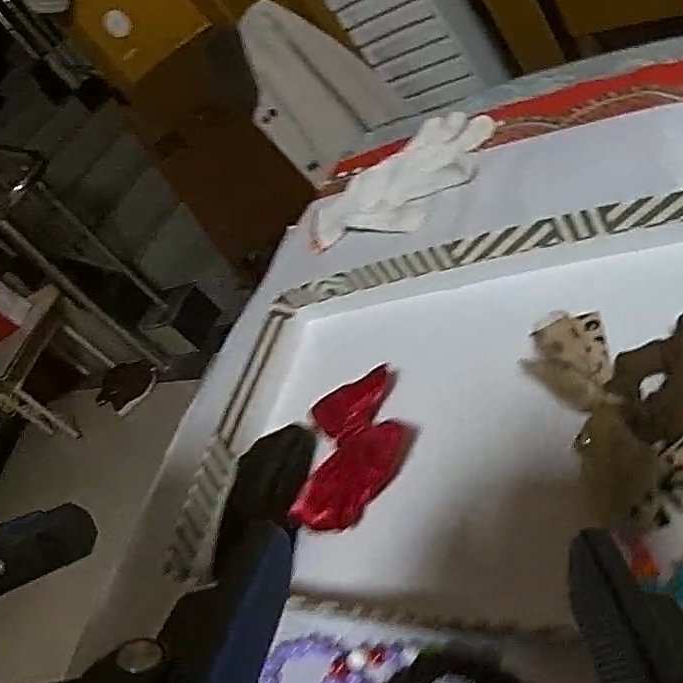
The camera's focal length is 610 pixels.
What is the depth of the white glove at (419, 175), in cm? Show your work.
Real size ≈ 19.6 cm
Endpoints: (317, 251), (493, 122)
Apparent size = sqrt((493 - 317)^2 + (251 - 122)^2) = 218 px
Depth = focal length * real size / apparent size = 610 * 19.6 / 218 = 54.8 cm
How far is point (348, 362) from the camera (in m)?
0.416
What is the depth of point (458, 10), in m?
1.025
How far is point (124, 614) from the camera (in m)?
0.390
